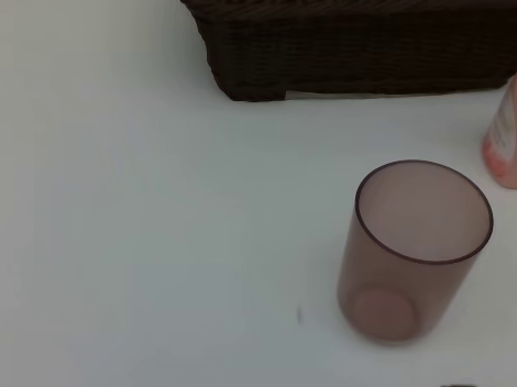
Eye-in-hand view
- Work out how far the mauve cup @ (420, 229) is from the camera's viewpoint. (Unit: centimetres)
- 37.7 centimetres.
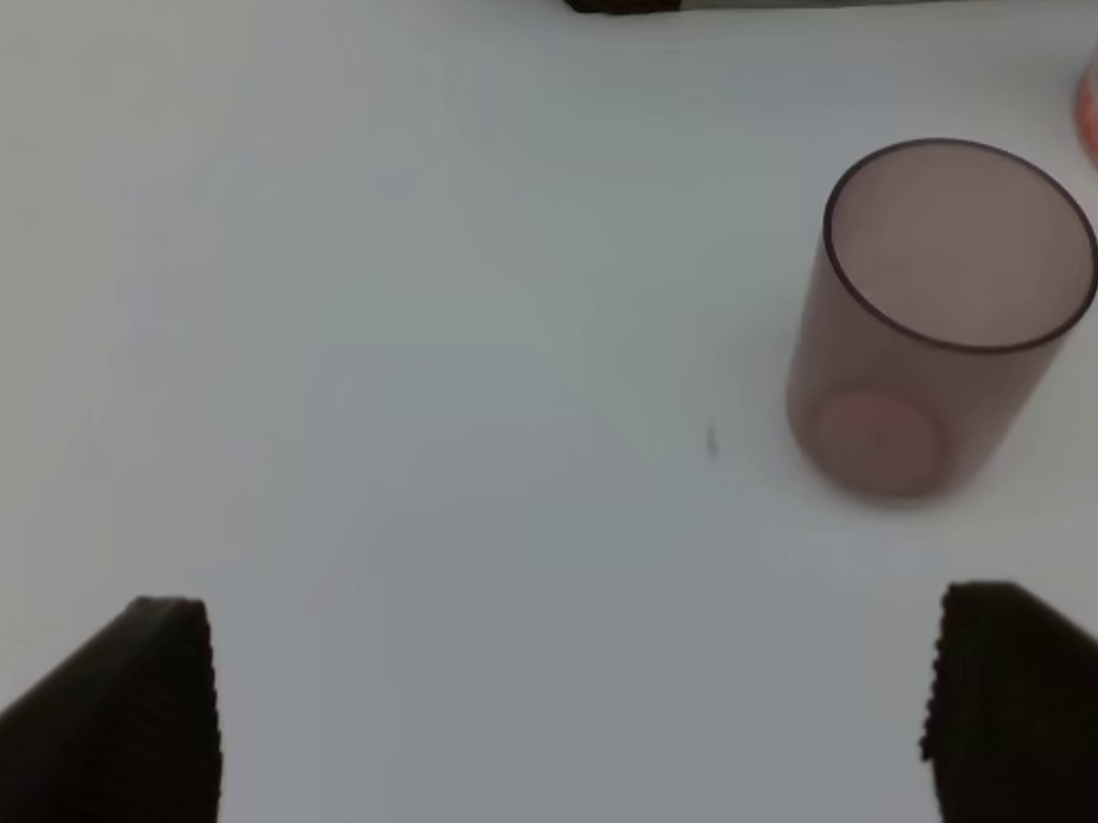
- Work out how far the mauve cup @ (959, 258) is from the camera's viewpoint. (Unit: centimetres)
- 36.8 centimetres.
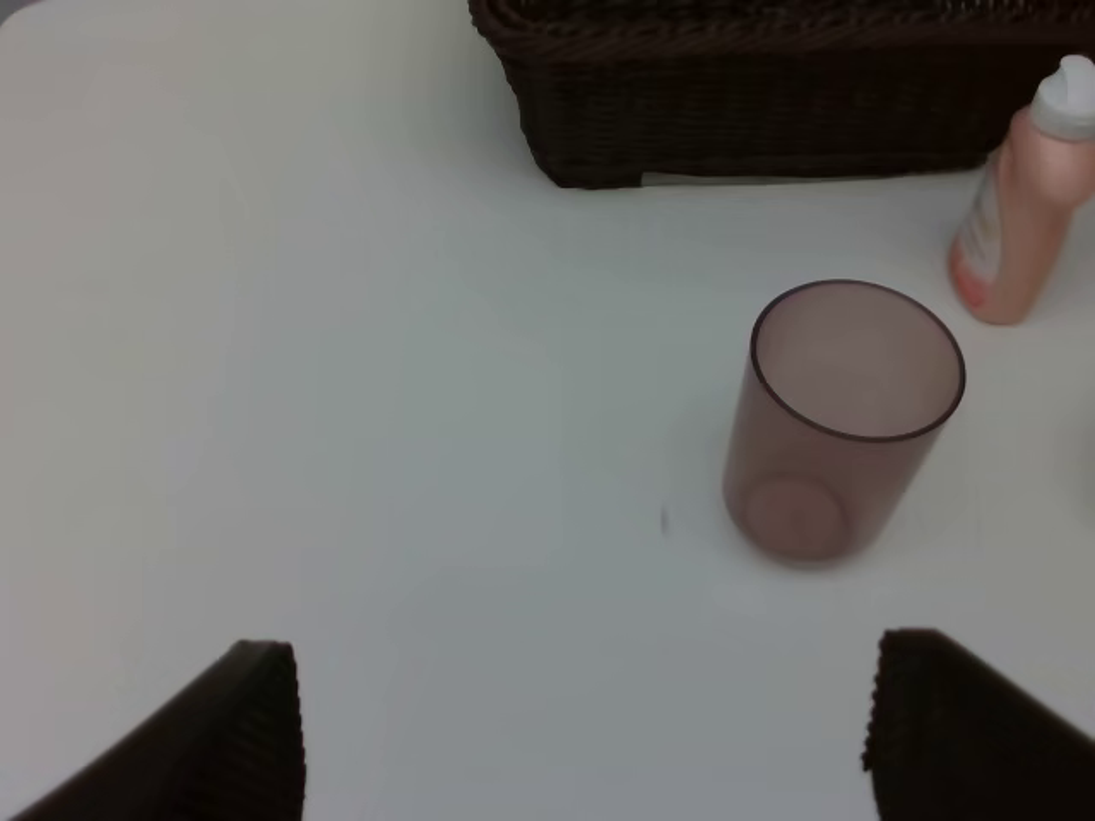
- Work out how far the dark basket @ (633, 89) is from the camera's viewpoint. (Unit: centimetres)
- 46.9 centimetres.
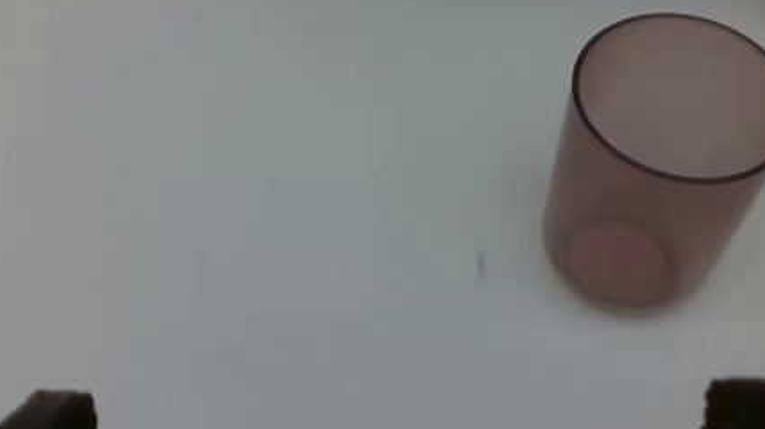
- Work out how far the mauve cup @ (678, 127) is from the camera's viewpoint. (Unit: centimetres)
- 37.7 centimetres.
